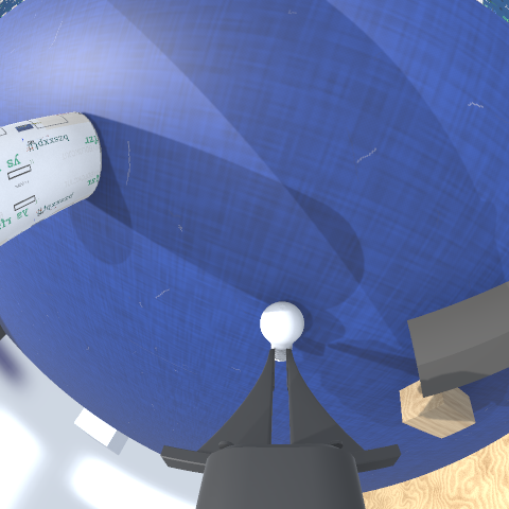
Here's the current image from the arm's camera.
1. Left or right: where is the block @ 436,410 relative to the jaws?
right
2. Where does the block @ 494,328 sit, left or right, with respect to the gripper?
right
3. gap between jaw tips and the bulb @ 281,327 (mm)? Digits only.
21
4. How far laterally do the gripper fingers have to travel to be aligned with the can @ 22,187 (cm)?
12.8 left
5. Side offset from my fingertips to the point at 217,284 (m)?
0.041 left
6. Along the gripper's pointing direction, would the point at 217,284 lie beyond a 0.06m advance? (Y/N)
N.
